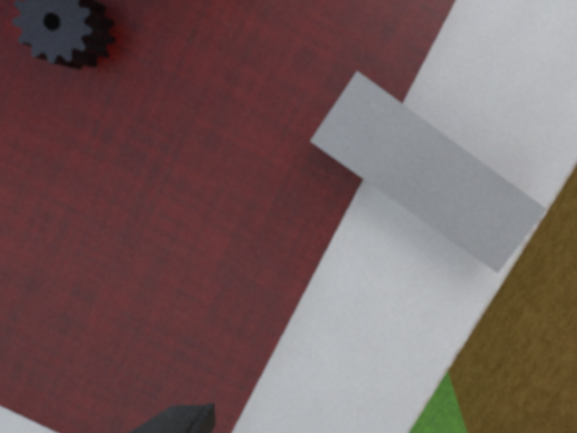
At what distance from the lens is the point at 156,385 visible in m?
0.281

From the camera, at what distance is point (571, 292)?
66.6 centimetres

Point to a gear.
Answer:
[76,30]

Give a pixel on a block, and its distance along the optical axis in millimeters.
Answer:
(427, 173), 226 millimeters

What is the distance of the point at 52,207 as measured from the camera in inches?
10.88

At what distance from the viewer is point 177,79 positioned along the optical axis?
26.1 cm

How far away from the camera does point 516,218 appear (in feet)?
0.733

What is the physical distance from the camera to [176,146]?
265 millimetres

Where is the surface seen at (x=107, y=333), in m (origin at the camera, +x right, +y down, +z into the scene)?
(-0.081, 0.054, 0.280)

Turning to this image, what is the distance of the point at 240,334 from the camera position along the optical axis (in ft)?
0.891

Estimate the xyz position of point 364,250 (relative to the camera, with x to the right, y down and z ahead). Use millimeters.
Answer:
(35, 15, 261)

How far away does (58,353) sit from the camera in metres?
0.285
